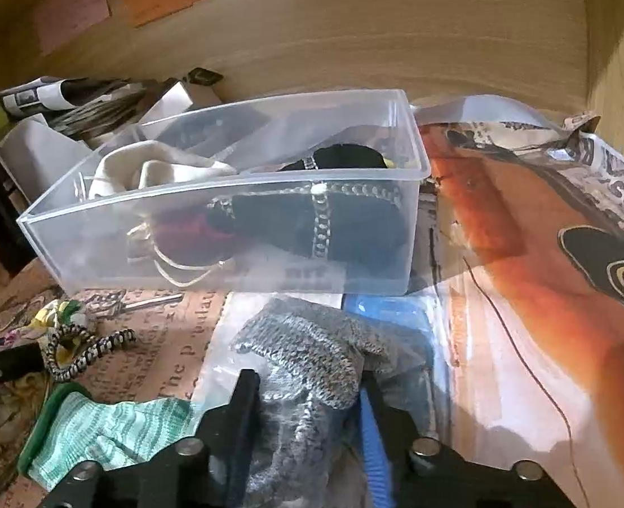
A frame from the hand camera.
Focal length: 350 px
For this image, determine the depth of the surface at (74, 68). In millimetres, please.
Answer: Its depth is about 369 mm.
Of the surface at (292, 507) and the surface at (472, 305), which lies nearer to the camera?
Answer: It's the surface at (292, 507).
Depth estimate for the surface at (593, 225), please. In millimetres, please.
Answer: 197 mm from the camera.
